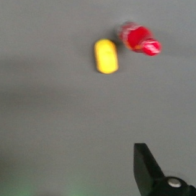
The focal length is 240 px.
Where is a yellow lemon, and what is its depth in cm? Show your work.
Location: (105, 56)
Edges: (104, 39), (108, 74)
Span in the image = sqrt((108 - 104)**2 + (74 - 39)**2) = 35 px
Actual span ~ 7.9 cm
Depth = focal length * actual span / span in the image = 240 * 7.9 / 35 = 54.2 cm
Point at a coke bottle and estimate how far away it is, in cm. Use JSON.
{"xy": [138, 38], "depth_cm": 42.6}
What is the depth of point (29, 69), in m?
0.581
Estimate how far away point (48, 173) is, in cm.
66.8
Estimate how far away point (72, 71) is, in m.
0.586
